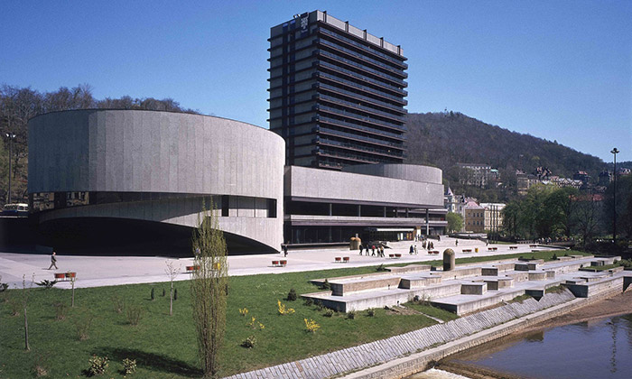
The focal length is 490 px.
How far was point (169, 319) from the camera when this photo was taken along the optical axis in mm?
20266

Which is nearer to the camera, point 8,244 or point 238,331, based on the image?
point 238,331

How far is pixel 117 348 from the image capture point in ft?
54.6

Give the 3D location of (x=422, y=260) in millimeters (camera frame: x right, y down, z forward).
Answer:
(11113, 7362, 50500)

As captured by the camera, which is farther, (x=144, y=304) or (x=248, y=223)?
(x=248, y=223)

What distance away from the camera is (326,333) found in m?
20.7

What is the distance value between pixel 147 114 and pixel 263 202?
1690 centimetres

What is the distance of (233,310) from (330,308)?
509cm

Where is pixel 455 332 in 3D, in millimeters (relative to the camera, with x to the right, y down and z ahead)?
(7016, 7197, 24453)

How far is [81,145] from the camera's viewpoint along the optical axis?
4812 centimetres

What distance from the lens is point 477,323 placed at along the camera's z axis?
2617 cm

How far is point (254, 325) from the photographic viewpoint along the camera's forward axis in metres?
20.3

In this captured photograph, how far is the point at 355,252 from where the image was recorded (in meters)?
63.6

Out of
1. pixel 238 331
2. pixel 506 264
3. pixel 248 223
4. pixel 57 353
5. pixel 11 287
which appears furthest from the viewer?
pixel 248 223

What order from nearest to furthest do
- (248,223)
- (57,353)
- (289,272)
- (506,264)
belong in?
1. (57,353)
2. (289,272)
3. (506,264)
4. (248,223)

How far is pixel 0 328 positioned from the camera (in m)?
17.7

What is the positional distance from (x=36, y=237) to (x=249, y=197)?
2821cm

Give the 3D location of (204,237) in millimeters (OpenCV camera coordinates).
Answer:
(-3451, 1495, 15047)

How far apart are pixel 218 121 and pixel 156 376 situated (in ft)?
129

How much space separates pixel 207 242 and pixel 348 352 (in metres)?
7.71

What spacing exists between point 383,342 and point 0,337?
46.9 ft

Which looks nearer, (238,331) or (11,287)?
(238,331)

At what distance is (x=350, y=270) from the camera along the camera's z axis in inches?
1505
